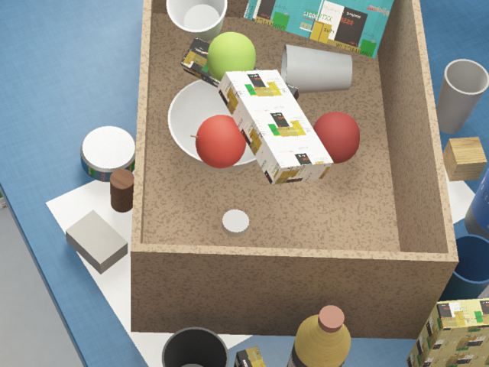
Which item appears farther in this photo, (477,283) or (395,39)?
(395,39)

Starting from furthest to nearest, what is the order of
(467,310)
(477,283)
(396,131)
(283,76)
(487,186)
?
(283,76), (396,131), (487,186), (477,283), (467,310)

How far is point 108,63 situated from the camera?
167.7 centimetres

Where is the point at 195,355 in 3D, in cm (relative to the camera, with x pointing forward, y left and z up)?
(137.9, 6.5, -23.0)

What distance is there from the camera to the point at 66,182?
1.542 metres

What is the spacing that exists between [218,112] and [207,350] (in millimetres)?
421

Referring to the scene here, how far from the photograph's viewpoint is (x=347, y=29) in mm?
1553

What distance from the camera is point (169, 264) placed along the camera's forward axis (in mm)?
1262

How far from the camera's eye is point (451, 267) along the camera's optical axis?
4.194ft

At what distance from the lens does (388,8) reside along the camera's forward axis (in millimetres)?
1562

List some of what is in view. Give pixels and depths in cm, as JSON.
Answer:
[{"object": "box", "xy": [274, 126], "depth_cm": 142.2}, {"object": "cube", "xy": [464, 159], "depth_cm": 157.3}]

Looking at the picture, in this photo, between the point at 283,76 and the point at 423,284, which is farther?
the point at 283,76

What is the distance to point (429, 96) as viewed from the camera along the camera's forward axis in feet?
4.627

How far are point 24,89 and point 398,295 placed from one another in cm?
68.6

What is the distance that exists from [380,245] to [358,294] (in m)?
0.206

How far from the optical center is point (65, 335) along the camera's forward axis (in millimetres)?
2365

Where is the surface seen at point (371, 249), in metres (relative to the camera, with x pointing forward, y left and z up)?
(1.521, -0.187, -0.097)

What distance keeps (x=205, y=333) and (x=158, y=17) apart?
0.626 metres
